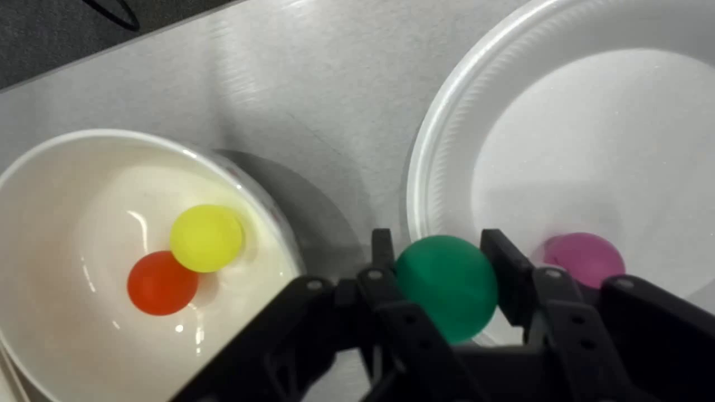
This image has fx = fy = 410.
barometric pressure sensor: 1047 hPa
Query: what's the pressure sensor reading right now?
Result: the pressure sensor reads 1047 hPa.
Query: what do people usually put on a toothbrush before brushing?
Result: a bit of toothpaste
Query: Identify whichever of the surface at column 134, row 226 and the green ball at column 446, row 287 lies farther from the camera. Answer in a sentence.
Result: It would be the surface at column 134, row 226.
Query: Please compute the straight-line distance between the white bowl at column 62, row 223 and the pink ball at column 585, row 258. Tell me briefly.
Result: Around 0.301 m, point to point.
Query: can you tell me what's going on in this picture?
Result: a black gripper is holding a green ball between a white bowl with a yellow and a red ball in it and a white plate with a pink ball on it.
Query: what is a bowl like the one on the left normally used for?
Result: it's normally used for holding food like soup or cereal.
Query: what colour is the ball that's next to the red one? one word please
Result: yellow
